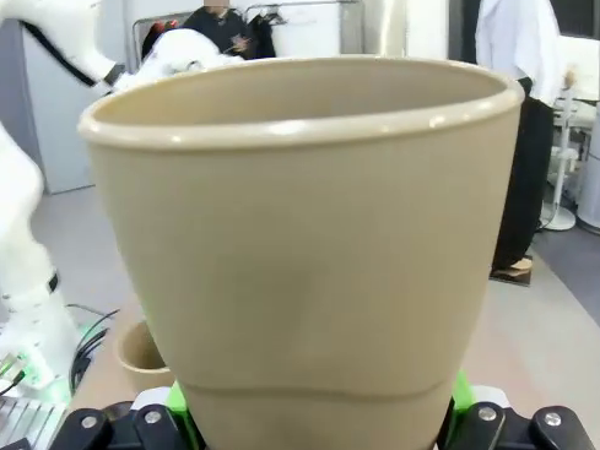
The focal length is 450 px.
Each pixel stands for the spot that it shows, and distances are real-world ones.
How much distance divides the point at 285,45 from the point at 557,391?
333.6cm

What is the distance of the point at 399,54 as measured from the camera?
3693mm

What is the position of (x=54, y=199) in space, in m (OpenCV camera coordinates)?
(-2.330, -0.245, 3.782)

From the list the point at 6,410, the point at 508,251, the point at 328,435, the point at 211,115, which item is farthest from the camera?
the point at 508,251

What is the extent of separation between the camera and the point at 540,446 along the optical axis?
8.2 cm

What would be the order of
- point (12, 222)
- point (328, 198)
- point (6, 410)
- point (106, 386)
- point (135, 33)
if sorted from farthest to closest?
point (135, 33) → point (6, 410) → point (12, 222) → point (106, 386) → point (328, 198)

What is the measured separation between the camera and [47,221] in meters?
3.313

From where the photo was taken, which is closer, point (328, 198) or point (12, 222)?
point (328, 198)

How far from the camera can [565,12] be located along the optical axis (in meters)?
3.311

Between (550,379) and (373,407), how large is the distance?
1.782 metres

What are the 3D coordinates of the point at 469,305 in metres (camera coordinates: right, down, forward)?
(0.030, 0.014, 0.074)

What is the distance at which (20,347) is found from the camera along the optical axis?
67.1 cm

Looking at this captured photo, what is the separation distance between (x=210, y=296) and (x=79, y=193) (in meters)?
4.325

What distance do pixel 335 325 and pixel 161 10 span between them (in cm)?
411.2

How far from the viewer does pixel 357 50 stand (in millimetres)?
3702

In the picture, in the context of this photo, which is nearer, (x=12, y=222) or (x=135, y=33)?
(x=12, y=222)

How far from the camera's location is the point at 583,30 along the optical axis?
3.358 m

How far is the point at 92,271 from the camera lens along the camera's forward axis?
2.523 metres

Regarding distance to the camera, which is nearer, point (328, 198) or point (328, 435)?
point (328, 198)

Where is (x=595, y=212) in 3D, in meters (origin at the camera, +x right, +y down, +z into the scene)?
(1.897, -0.081, 2.421)

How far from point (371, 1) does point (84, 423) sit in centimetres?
403.5

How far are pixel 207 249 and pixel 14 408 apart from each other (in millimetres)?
851

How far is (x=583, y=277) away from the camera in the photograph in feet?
6.682
